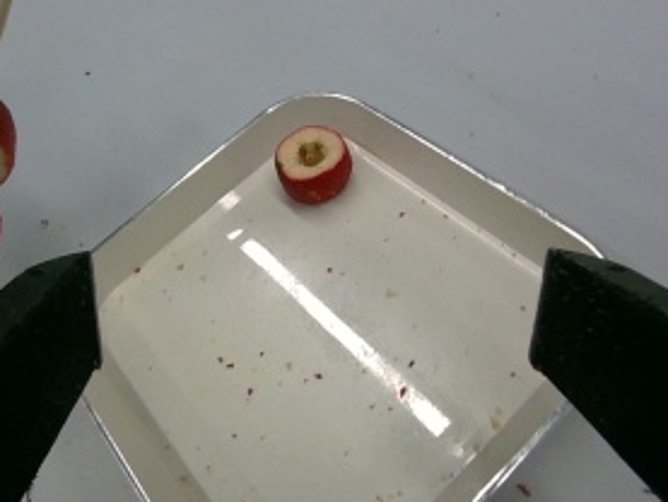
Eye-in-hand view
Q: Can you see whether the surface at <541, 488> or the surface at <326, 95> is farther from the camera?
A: The surface at <326, 95>
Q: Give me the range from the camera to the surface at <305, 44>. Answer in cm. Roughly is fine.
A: 26 cm
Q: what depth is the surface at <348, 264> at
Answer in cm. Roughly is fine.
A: 19 cm
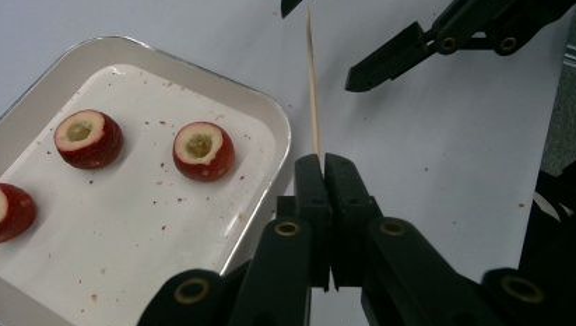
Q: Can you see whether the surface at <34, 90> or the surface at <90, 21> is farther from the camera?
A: The surface at <90, 21>
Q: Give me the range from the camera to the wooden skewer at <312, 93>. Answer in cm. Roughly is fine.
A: 18 cm
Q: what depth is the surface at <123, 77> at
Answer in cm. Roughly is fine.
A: 19 cm
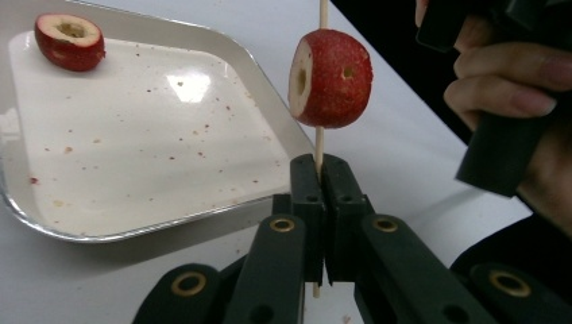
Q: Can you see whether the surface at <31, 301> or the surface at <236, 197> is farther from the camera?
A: The surface at <236, 197>
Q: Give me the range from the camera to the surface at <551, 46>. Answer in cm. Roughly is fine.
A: 12 cm
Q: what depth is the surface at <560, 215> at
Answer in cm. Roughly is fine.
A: 13 cm
